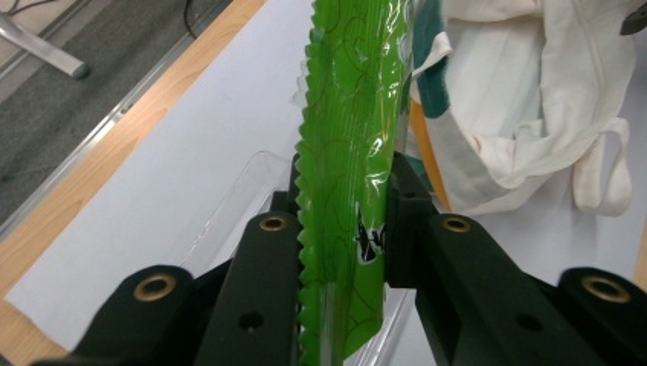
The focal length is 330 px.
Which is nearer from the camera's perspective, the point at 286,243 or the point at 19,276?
the point at 286,243

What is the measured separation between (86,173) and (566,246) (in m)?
0.526

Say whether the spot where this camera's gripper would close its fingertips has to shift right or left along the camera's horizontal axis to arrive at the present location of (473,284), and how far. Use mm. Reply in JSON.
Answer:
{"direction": "right", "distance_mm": 22}

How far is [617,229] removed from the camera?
323 mm

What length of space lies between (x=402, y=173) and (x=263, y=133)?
0.300 meters

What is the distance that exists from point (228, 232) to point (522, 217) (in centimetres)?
29.5

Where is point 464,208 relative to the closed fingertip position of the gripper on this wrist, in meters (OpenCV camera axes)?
(0.115, 0.026, 0.172)

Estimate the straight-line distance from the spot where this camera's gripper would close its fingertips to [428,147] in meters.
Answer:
0.205

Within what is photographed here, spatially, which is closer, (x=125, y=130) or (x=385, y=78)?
(x=385, y=78)

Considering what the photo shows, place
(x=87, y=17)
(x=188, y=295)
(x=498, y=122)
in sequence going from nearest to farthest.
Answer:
(x=188, y=295) < (x=498, y=122) < (x=87, y=17)

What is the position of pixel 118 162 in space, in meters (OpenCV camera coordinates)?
(-0.243, -0.025, 0.390)

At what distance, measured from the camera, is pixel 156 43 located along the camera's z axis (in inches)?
51.94

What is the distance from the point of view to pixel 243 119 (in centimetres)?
38.4

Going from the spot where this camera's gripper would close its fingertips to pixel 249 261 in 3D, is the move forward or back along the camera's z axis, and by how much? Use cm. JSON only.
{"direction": "back", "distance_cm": 4.2}

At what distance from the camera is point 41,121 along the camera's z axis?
1179 mm

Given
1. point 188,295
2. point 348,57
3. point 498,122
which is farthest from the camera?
point 498,122

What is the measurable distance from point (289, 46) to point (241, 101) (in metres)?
0.099

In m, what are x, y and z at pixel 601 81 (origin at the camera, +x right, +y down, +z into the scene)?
(0.277, -0.101, 0.327)

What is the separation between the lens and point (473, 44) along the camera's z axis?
412 mm

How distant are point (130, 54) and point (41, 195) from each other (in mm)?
618

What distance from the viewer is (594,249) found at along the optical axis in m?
0.316

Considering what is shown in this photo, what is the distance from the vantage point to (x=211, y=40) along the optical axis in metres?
0.454

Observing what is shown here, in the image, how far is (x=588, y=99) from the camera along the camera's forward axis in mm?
332

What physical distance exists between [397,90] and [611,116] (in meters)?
0.286

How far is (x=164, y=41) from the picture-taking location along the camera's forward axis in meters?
1.321

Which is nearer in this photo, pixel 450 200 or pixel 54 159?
pixel 450 200

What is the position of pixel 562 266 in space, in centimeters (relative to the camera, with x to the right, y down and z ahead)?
(22.5, 7.8, 30.9)
